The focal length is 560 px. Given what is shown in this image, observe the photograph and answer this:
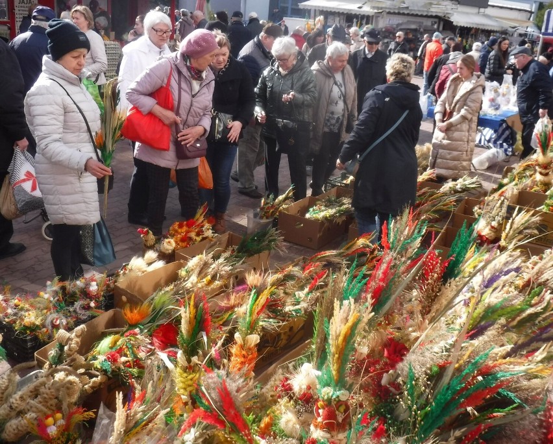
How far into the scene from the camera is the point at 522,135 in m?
8.23

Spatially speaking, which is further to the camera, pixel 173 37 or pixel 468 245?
pixel 173 37

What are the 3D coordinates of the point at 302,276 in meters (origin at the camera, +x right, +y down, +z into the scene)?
(0.16, 0.33, 3.35)

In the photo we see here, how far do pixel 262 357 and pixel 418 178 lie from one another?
390cm

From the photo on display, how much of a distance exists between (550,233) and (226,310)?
3022 mm

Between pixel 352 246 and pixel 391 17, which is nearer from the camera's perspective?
pixel 352 246

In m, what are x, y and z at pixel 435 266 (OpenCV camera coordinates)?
(0.68, 0.19, 2.38)

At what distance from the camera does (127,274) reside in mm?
3328

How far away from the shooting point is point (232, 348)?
229 centimetres

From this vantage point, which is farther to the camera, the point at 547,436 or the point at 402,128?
the point at 402,128

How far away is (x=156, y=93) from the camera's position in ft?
13.5

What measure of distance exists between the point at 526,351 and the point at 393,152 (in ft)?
7.41

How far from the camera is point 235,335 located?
236 cm

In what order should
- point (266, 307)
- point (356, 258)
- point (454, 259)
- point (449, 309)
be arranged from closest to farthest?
point (449, 309), point (454, 259), point (266, 307), point (356, 258)

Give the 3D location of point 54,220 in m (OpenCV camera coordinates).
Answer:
(-1.39, -0.01, 3.51)

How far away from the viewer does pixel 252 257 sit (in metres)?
3.90

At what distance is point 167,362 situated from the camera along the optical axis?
2072 millimetres

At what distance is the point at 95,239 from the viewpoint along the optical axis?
3.80 metres

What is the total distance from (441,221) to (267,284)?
3.07 metres

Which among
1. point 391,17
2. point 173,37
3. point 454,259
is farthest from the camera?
point 391,17

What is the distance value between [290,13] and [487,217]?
32.4 m

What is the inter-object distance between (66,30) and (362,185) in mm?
2282

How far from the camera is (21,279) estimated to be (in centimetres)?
417
